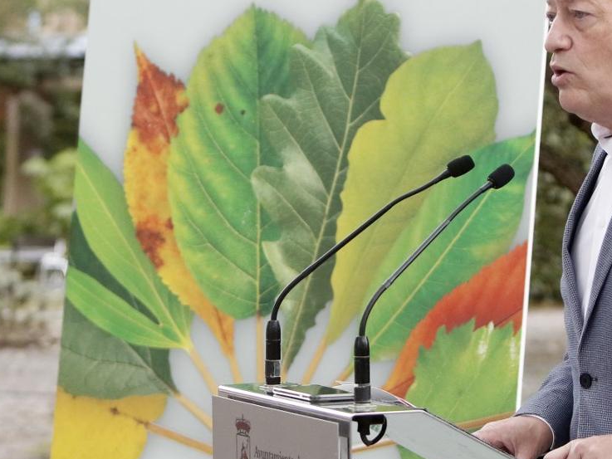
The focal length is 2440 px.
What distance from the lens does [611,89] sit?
3.42 m

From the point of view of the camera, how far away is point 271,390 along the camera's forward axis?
304 centimetres

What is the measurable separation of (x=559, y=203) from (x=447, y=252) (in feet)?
12.9

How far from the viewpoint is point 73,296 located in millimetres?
5898

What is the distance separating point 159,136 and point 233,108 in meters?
0.23

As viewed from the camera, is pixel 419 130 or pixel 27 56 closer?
pixel 419 130

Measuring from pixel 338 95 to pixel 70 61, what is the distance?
1077 inches

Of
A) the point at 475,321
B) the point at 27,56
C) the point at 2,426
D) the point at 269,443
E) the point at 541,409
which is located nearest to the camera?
the point at 269,443

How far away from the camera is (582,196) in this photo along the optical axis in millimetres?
3722

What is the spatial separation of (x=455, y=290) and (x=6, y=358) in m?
15.7

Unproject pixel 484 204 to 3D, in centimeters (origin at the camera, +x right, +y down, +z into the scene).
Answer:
(38, -5, 522)

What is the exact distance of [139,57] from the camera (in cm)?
587

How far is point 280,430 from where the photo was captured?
2937 mm

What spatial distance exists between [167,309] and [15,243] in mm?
20940

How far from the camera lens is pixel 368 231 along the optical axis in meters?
5.40

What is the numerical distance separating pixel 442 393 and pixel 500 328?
0.69ft

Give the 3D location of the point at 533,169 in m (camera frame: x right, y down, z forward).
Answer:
(0.48, -0.13, 5.15)

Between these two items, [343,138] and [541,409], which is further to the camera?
[343,138]

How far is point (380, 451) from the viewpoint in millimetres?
5311

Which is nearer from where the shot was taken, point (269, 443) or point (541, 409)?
point (269, 443)

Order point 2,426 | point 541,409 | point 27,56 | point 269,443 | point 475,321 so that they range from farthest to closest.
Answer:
point 27,56 > point 2,426 > point 475,321 > point 541,409 > point 269,443

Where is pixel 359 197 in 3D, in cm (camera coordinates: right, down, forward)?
(12, -7, 545)

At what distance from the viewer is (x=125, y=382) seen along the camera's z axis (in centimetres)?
577
